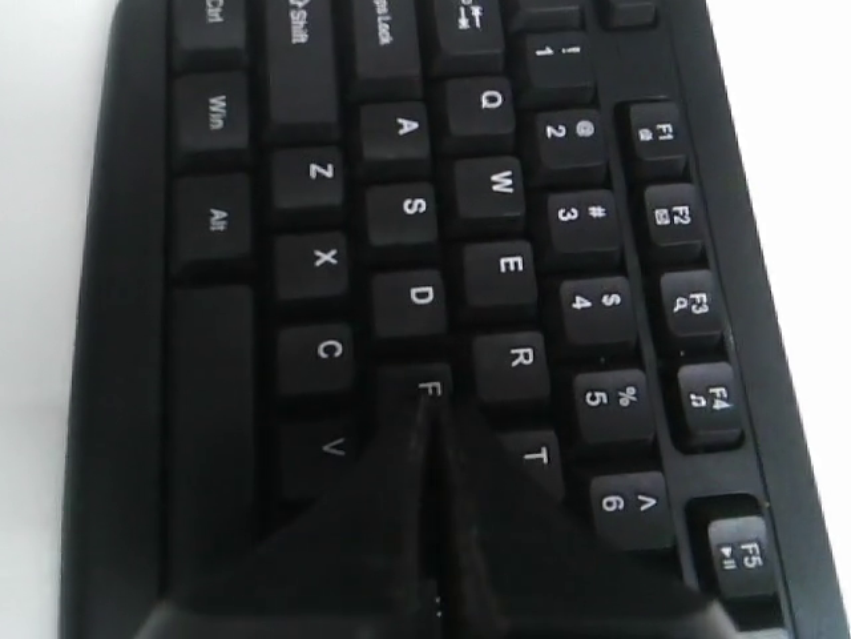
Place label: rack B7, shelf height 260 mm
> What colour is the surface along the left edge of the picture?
White
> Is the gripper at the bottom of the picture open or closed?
Closed, or very nearly
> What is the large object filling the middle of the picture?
It is a computer keyboard.
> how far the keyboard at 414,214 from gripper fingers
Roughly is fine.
Something like 5 centimetres.
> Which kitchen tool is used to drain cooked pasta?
A colander
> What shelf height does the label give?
The label gives a shelf height of 260 mm.
